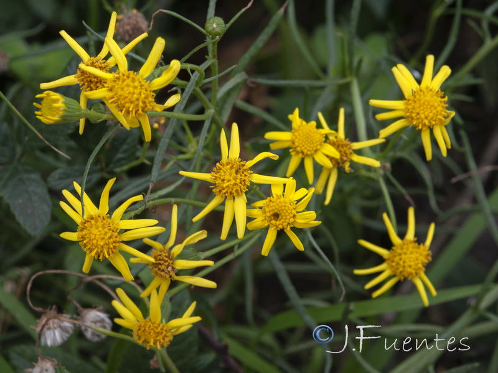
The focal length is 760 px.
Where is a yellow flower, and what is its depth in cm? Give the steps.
Pixel: (89, 61)
Edges: (79, 133), (116, 13)
Size in the image = √((116 - 79)² + (133 - 13)²) = 126 px
Actual size ≈ 2.5 cm
Depth = focal length · actual size / size in the image = 760 · 2.5 / 126 = 15.1 cm
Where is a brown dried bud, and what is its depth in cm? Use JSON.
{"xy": [53, 328], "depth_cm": 17.2}
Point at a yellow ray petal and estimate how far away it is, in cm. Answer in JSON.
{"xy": [240, 215], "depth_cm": 15.2}
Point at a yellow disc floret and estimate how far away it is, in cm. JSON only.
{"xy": [130, 94], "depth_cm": 14.0}
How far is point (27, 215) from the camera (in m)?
0.179
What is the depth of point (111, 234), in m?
0.150
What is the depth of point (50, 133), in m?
0.181
